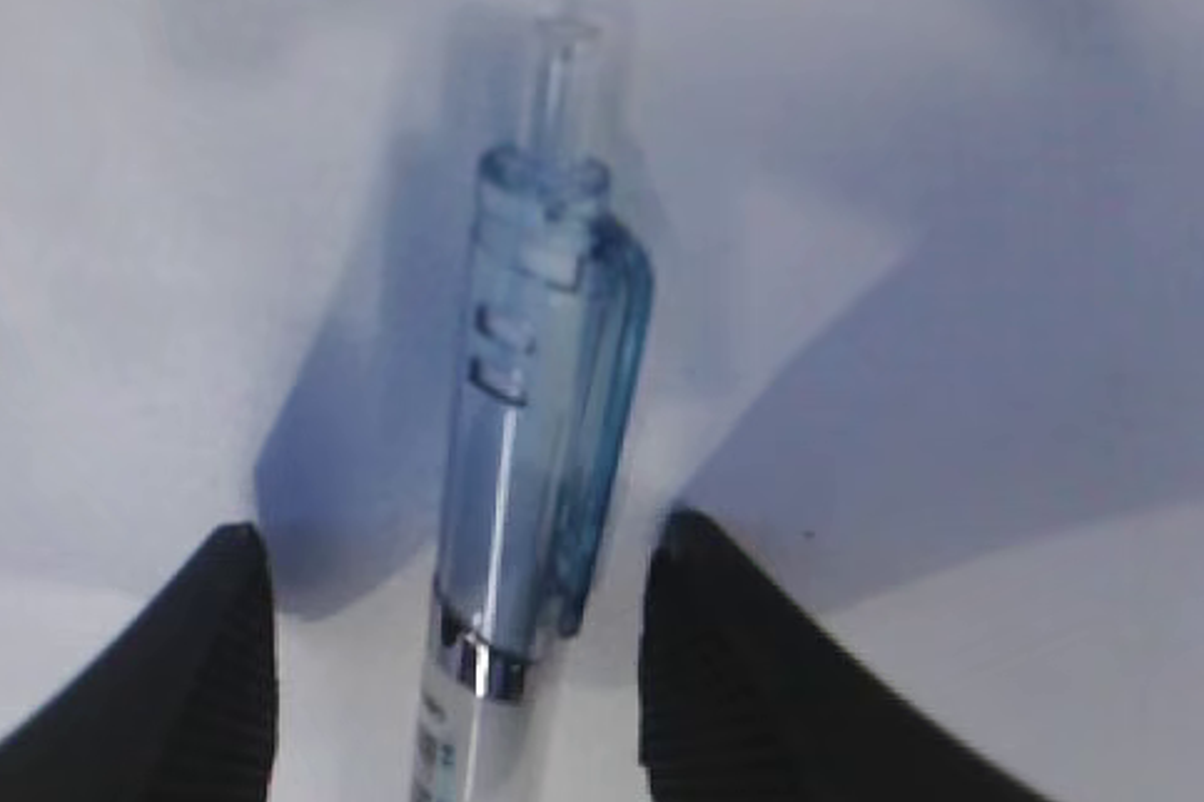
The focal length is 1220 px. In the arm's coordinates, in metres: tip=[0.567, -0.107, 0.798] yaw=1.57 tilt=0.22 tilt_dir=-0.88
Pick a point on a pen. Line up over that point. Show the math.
Pen: at (559, 277)
Spot straight below the gripper: (449, 555)
Gap right in the picture ≈ 0.009 m
Gap up in the picture ≈ 0.035 m
Picture right, in the arm's axes = (cos(yaw), sin(yaw)) = (cos(1.57), sin(1.57)) = (0.001, 1.000)
Picture up, in the arm's axes = (-sin(yaw), cos(yaw)) = (-1.000, 0.001)
Move = gap right × picture right + gap up × picture up = 0.009 × (0.001, 1.000) + 0.035 × (-1.000, 0.001) = (-0.035, 0.009) m
Target = tip + move = (0.567, -0.107) + (-0.035, 0.009) = (0.532, -0.098) m
Length of the move = √((-0.035)² + 0.009²) = 0.036 m
Lined up before moving (within 0.02 m)? 0.036 ≥ 0.02, so no
